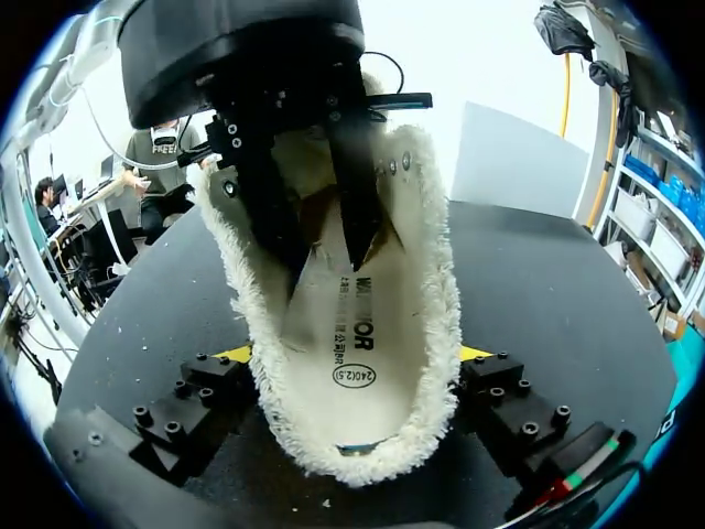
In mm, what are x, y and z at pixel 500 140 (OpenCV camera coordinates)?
(192, -160, 231)

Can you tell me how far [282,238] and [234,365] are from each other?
0.077 m

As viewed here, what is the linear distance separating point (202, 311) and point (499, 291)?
0.718 ft

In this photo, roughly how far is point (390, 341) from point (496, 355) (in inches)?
1.84

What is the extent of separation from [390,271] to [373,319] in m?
0.030

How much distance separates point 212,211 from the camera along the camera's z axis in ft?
0.295

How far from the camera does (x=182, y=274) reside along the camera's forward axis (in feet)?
0.528

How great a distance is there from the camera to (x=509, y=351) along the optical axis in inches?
4.43

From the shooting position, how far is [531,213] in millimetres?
287

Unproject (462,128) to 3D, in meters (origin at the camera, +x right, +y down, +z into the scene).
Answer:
(0.133, -0.167, 0.232)

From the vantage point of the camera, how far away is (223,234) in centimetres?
8.8

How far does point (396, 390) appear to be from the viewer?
0.079 m

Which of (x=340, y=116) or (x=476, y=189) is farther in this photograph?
(x=476, y=189)

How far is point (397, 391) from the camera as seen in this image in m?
0.078

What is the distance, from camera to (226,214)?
9.6cm

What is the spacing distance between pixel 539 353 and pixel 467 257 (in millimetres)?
106

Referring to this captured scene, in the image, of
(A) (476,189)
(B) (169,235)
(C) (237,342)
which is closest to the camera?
(C) (237,342)

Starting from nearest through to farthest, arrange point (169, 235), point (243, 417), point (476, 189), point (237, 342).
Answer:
point (243, 417) → point (237, 342) → point (169, 235) → point (476, 189)

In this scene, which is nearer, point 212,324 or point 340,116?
point 340,116

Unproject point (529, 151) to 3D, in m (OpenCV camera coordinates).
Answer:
(0.249, -0.158, 0.233)

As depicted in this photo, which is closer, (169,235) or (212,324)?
(212,324)

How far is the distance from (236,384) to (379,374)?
0.055 m

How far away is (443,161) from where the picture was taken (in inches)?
12.17
